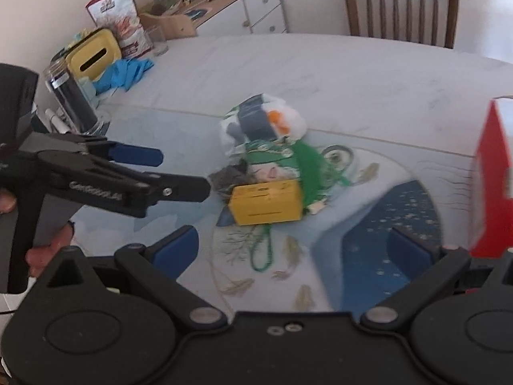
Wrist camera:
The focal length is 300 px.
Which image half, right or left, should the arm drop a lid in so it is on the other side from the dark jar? Right
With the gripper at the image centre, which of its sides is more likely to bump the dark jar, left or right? Left
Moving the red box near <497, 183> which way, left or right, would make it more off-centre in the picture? Right
